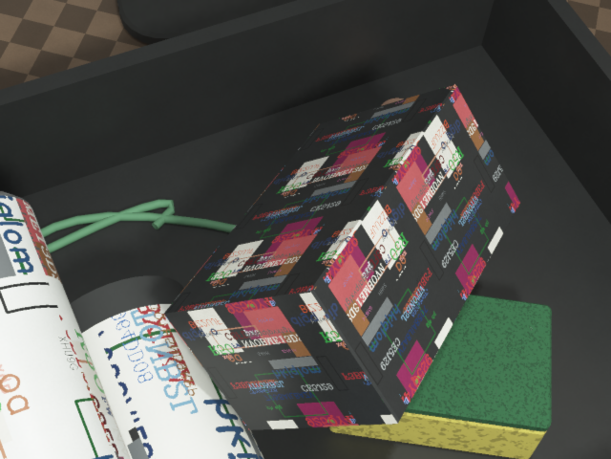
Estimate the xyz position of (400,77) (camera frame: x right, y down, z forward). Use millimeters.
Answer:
(53, -85, 606)

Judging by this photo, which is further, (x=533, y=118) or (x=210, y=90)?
(x=533, y=118)

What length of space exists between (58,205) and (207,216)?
7.5cm

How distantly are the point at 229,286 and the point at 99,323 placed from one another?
7.4 cm

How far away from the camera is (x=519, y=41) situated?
58.3 centimetres

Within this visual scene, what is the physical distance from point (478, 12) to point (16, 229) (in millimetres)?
305

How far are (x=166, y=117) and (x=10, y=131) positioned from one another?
0.081m

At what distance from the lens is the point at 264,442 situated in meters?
0.486

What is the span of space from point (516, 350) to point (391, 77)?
19.6cm

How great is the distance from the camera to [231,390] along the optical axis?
0.417 metres

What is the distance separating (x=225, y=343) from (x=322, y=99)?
0.751ft

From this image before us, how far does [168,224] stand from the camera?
1.788ft

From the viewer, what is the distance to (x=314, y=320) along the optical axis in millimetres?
365

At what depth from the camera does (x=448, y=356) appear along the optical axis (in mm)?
470

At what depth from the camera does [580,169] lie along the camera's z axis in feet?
1.868

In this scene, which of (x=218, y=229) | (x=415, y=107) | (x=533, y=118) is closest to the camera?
(x=415, y=107)

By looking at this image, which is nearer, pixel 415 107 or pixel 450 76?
pixel 415 107

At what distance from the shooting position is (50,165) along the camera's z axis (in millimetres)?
539

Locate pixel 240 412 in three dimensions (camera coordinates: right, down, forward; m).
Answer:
(-0.026, 0.072, 0.424)

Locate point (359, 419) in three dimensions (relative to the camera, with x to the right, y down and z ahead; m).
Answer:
(0.019, 0.068, 0.389)

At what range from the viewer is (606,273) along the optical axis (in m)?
0.544

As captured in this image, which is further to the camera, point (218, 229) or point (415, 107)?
point (218, 229)

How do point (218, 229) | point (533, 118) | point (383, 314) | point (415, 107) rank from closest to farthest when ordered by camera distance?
point (383, 314) → point (415, 107) → point (218, 229) → point (533, 118)
